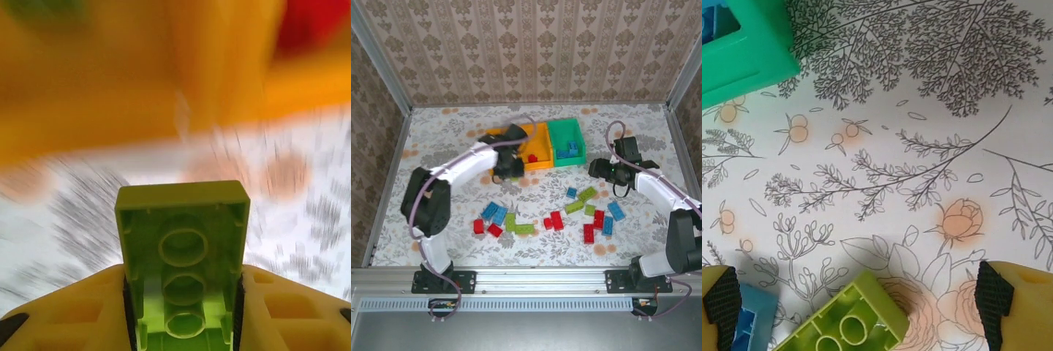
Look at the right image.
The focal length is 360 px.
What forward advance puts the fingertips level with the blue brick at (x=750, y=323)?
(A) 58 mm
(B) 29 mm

(A) 58 mm

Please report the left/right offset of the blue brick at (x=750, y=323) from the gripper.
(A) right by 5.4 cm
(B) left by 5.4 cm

(B) left by 5.4 cm

